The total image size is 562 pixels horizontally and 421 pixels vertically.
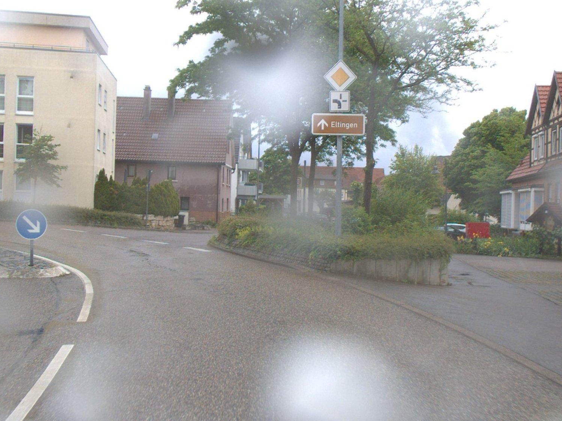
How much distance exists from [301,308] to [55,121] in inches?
1269

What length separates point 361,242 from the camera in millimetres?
14182

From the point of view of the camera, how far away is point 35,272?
12263mm

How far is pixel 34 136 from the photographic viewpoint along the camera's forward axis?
122ft

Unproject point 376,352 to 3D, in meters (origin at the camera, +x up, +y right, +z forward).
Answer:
(-1.44, 1.02, 6.44)

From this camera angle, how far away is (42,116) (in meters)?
37.1

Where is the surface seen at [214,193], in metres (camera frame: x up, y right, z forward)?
(1.34, -5.48, 50.14)

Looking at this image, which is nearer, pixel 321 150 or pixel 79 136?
pixel 321 150

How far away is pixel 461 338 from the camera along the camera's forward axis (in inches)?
278

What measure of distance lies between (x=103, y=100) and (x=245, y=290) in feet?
106

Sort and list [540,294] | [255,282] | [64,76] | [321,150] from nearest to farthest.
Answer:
[255,282]
[540,294]
[321,150]
[64,76]

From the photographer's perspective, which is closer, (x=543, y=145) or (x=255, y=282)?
(x=255, y=282)

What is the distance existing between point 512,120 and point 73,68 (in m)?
33.2

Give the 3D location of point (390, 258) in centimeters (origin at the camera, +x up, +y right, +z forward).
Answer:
(-102, 246, 1351)

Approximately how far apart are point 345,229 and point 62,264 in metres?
7.33

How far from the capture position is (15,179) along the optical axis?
3707 cm

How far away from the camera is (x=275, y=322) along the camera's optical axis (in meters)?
7.89

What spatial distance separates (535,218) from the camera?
1127 inches

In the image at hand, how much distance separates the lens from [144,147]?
167ft

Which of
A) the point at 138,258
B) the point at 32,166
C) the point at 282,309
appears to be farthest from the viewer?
the point at 32,166

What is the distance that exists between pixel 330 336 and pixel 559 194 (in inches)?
1108

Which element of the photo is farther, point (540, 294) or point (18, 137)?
point (18, 137)

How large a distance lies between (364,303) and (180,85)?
1562 cm
